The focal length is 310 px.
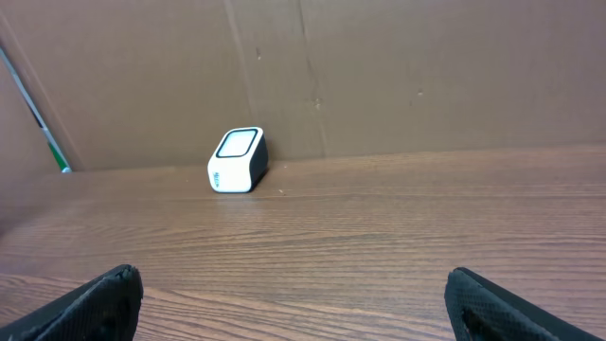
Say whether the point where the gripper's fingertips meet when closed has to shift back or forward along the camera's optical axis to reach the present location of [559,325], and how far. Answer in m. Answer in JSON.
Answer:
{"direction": "back", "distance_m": 0.035}

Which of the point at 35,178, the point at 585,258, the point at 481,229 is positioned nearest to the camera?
the point at 585,258

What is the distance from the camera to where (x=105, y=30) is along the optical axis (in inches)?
27.43

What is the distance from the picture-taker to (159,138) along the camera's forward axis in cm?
79.2

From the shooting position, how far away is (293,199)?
1.718 feet

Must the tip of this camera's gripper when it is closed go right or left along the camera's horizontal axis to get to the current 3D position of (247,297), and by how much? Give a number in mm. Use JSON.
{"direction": "left", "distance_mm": 59}

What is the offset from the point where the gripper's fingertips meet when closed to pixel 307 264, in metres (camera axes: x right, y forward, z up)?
(0.009, 0.277, -0.081)

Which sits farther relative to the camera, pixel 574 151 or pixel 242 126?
pixel 242 126

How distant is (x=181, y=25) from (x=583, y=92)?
0.734 meters

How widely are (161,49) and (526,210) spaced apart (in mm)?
731

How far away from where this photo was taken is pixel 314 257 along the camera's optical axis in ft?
1.253

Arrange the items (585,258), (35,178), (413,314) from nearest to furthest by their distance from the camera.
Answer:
(413,314) → (585,258) → (35,178)

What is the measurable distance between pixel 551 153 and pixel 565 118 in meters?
0.065

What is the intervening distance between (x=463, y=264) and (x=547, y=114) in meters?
0.359

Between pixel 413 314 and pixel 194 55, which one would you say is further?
pixel 194 55

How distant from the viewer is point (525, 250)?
330mm

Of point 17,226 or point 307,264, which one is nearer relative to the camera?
point 307,264

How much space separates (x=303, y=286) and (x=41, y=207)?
70.0 centimetres

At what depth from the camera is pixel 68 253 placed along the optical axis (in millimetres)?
496

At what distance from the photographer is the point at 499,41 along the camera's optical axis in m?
0.486

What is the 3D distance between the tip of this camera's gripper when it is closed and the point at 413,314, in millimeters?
242

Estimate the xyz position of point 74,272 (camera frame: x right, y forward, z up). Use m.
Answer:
(-0.330, 0.443, -0.151)

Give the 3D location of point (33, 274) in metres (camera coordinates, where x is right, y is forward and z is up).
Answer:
(-0.403, 0.460, -0.159)

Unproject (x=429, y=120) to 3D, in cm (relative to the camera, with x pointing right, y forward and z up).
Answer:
(24.1, 57.2, 9.0)

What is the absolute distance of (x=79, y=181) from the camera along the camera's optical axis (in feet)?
2.697

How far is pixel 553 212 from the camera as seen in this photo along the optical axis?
14.76 inches

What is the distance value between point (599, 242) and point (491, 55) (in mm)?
316
